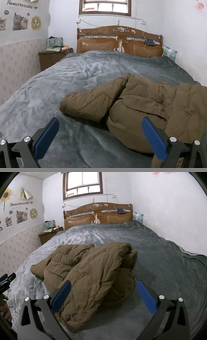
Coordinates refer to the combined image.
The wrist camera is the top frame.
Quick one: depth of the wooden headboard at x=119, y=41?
Roughly 180.7 centimetres
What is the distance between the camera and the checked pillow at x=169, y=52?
Roughly 149.3 centimetres
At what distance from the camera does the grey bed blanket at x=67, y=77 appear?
Roughly 80.6 centimetres
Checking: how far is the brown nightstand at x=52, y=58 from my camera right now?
Roughly 176.5 centimetres
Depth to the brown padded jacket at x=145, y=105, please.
Roughly 29.0 centimetres
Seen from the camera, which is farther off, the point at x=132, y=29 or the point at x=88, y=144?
The point at x=132, y=29
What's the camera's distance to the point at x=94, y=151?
Roughly 26.3 centimetres
